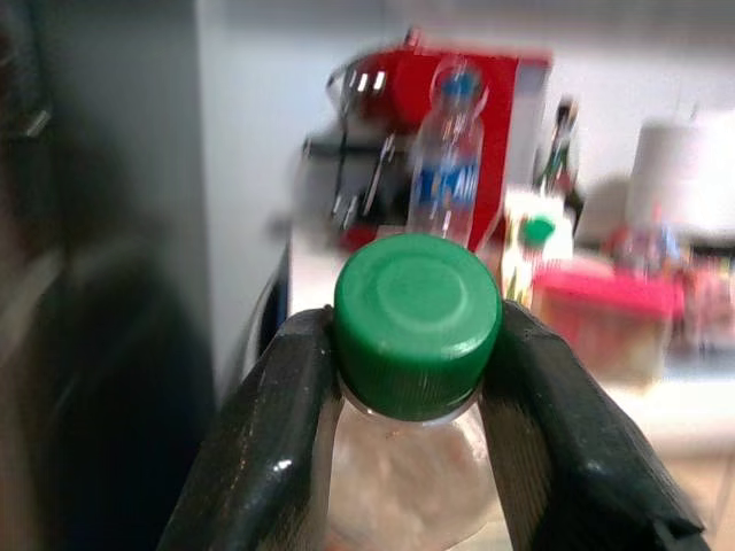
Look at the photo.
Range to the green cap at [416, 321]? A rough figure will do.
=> 3 inches.
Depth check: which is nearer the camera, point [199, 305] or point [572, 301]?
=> Point [572, 301].
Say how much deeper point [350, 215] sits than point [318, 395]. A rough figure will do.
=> 24 inches.
